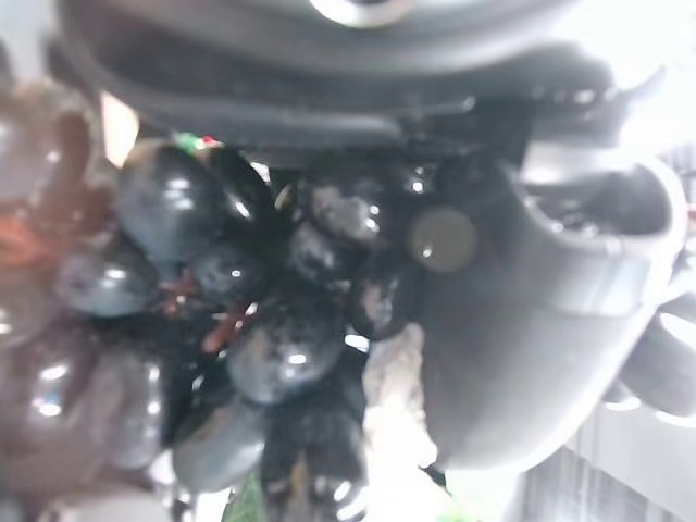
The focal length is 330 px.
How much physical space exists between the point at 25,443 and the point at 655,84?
15.5cm

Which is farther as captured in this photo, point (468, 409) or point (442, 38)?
point (468, 409)

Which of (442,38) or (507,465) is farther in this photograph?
(507,465)

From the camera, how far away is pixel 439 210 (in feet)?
0.21

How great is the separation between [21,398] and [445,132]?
0.11m

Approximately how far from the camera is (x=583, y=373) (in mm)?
66

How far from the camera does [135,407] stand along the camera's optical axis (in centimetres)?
6.7

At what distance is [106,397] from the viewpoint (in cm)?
7.1

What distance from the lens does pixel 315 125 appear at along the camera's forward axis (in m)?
0.06

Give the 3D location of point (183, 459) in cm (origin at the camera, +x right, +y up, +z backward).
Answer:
(-4.6, -4.7, -8.3)

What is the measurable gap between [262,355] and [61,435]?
0.07 meters

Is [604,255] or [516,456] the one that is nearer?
[604,255]

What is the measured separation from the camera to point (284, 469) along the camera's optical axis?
7.4 centimetres

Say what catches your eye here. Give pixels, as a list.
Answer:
- grapes [272, 325]

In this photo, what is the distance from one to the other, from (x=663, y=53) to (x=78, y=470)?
0.19 metres

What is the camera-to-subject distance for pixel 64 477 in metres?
0.12

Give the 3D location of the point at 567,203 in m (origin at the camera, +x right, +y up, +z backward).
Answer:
(0.038, 0.013, -0.062)

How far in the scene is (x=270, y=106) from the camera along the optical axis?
0.06m
